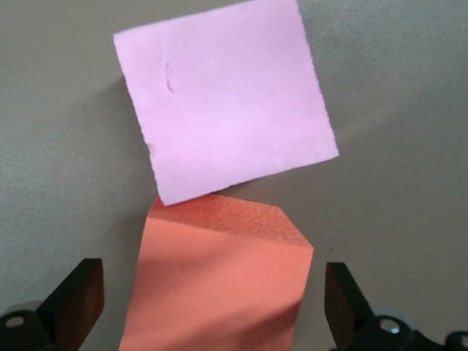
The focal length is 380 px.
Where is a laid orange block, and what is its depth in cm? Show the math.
Pixel: (226, 261)
Opposite edges: (136, 275), (297, 308)
Span in pixels = √((297 − 136)² + (308 − 275)²) = 164 px
Actual span ≈ 5.7 cm
Distance = focal length × actual span / span in pixels = 380 × 5.7 / 164 = 13.2 cm
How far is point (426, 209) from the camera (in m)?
0.20
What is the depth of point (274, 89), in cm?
12.8
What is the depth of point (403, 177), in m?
0.20
